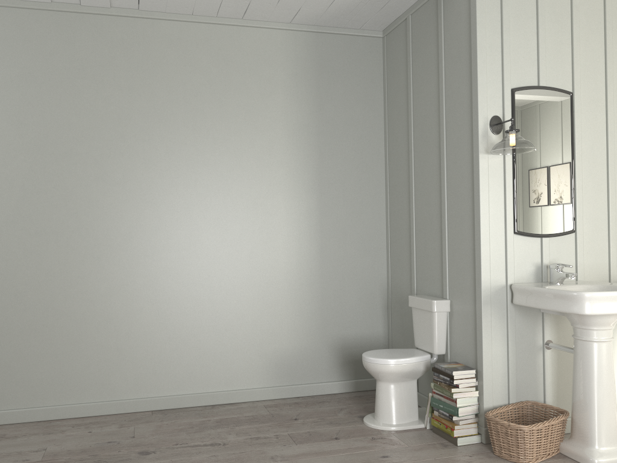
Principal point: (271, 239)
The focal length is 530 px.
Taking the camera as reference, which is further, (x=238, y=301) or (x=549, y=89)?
(x=238, y=301)

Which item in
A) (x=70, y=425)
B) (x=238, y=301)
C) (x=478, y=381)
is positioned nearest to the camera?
(x=478, y=381)

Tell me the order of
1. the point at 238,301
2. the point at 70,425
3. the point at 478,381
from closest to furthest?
1. the point at 478,381
2. the point at 70,425
3. the point at 238,301

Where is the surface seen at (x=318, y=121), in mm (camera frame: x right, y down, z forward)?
(357, -893, 4020)

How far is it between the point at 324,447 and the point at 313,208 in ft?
5.68

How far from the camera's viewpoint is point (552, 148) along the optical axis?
3.12 m

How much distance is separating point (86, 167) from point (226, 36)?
137 cm

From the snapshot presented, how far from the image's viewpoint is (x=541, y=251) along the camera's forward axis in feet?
10.2

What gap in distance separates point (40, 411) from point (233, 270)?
159cm

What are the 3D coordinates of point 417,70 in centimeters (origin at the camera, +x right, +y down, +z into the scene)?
(101, -116, 366)

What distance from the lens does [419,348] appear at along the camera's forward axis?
3.71 meters

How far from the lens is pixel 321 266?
402 cm

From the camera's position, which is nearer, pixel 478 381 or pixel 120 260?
pixel 478 381

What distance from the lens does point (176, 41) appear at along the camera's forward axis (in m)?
3.76

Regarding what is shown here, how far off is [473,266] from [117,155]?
2.42m

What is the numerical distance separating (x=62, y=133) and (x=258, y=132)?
4.43 ft

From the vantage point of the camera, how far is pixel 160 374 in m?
3.73

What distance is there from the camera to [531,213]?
3081 millimetres

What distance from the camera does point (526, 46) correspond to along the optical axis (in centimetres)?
310

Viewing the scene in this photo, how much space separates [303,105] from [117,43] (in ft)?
4.54

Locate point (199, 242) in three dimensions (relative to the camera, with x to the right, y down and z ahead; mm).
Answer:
(-514, 16, 3797)

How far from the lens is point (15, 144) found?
11.5ft

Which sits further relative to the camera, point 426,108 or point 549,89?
point 426,108
